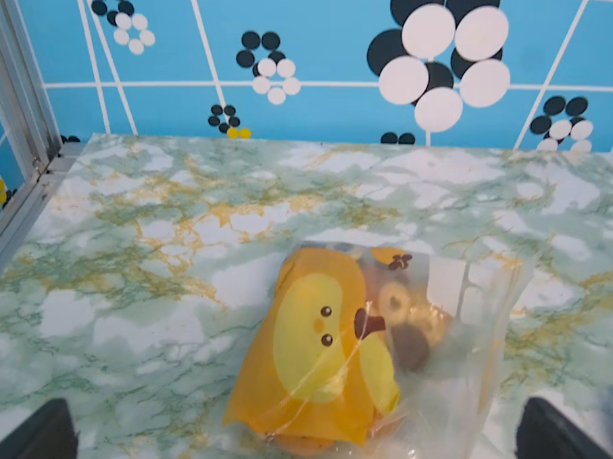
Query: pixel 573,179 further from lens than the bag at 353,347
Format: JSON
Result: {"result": true}
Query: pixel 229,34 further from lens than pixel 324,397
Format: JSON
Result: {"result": true}
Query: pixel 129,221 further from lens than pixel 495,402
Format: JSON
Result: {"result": true}
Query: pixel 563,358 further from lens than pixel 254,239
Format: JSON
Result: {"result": false}
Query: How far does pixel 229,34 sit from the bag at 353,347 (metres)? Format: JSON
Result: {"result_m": 0.330}
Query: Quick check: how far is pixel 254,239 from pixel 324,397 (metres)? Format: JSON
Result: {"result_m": 0.172}
